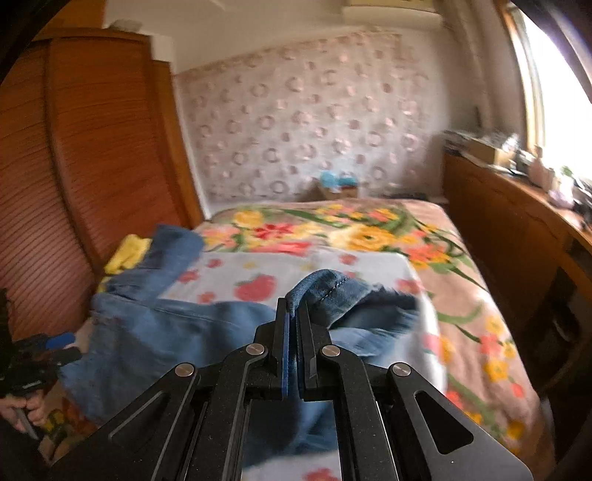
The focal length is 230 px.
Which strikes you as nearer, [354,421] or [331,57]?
[354,421]

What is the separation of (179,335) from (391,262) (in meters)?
0.39

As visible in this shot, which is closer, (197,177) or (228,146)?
(228,146)

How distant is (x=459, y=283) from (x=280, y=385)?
0.82 metres

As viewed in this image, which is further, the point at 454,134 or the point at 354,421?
the point at 454,134

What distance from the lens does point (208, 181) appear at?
221.9 cm

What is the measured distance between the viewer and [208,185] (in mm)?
2239

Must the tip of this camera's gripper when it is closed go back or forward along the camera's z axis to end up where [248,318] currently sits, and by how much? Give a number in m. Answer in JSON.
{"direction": "forward", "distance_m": 0.160}

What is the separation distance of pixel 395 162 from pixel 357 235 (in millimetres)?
1143

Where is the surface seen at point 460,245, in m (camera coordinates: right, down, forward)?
(0.777, 0.002, 0.829)

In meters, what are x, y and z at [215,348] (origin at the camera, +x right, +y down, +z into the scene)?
(-0.093, 0.130, 0.254)

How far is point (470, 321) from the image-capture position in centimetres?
48.8

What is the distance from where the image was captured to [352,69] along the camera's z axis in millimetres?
1420

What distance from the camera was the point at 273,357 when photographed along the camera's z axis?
3.02 inches

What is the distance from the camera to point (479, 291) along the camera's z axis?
574 millimetres

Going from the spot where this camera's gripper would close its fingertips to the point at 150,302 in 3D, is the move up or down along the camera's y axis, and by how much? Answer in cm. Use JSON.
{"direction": "down", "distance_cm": 6.2}

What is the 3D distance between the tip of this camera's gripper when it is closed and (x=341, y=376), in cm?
6.7

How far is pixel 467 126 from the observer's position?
4.581ft

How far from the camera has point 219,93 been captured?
1705 mm

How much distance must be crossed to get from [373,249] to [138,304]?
2.862ft

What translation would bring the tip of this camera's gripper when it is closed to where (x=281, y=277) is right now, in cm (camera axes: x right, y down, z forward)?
(-1.8, 2.6, 30.2)

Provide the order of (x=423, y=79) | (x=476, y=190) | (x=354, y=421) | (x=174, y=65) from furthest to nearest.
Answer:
(x=174, y=65) → (x=423, y=79) → (x=476, y=190) → (x=354, y=421)

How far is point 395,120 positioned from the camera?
5.133 feet

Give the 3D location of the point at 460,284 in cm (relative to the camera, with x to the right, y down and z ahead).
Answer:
(59.1, 13.7, 61.9)

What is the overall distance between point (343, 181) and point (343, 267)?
5.312ft

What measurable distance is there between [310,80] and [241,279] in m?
1.85

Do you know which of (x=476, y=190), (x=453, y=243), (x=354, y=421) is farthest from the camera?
(x=476, y=190)
